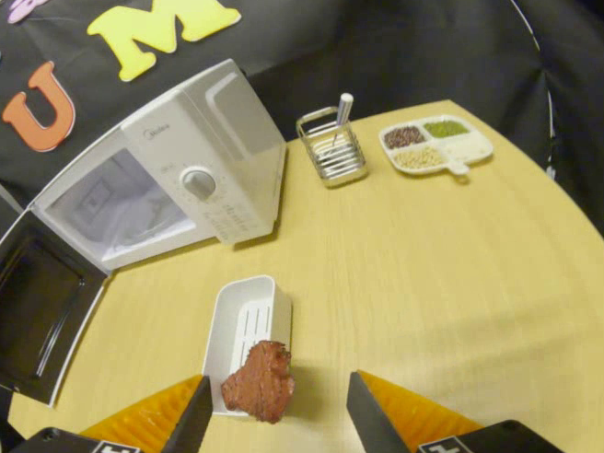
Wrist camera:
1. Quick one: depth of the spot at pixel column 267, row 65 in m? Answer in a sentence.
As far as I can tell, the spot at pixel column 267, row 65 is 0.595 meters from the camera.
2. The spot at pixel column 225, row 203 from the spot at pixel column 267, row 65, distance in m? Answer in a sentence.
The segment joining the spot at pixel column 225, row 203 and the spot at pixel column 267, row 65 has a length of 0.477 meters.
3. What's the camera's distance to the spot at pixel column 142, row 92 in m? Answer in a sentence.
The camera's distance to the spot at pixel column 142, row 92 comes out to 0.614 meters.
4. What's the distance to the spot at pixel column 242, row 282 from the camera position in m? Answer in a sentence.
The spot at pixel column 242, row 282 sits 0.291 meters from the camera.
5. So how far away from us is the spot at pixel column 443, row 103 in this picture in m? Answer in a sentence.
The spot at pixel column 443, row 103 is at a depth of 0.521 meters.
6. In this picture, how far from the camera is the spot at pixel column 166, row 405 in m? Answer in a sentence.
From the viewpoint of this photo, the spot at pixel column 166, row 405 is 0.094 meters away.
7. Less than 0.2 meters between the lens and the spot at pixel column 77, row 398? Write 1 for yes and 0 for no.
0
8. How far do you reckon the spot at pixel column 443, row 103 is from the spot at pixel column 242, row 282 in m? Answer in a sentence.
Measured point to point, the spot at pixel column 443, row 103 and the spot at pixel column 242, row 282 are 0.567 meters apart.
